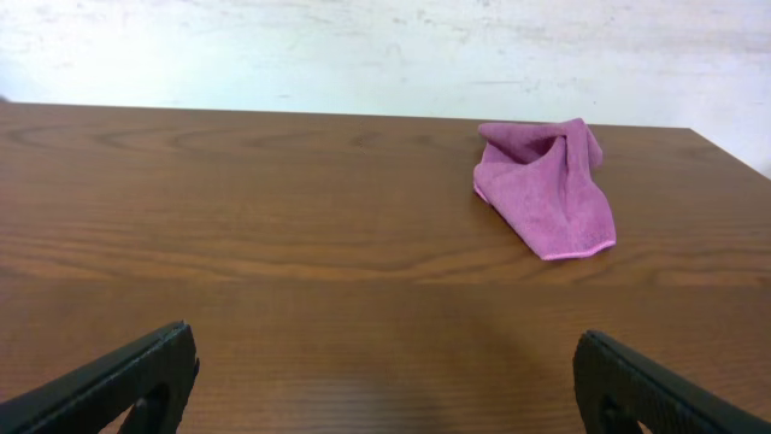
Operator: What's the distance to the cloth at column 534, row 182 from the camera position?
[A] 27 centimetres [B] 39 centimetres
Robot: B
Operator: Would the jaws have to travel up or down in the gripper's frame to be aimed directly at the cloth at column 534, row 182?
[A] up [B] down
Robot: B
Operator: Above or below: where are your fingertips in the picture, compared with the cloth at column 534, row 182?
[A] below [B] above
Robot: A
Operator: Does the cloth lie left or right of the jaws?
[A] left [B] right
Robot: B
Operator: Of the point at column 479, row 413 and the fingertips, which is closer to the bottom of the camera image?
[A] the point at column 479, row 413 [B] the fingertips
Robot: A
